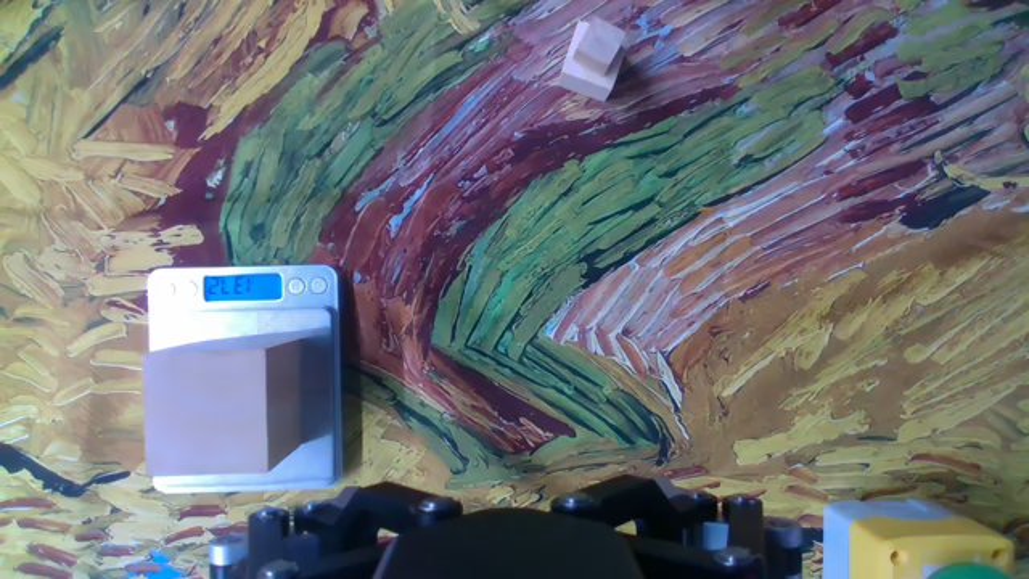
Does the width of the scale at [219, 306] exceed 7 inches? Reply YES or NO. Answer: NO
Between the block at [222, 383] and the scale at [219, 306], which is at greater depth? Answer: the scale
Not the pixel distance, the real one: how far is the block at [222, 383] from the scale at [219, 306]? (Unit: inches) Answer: 3.0 inches
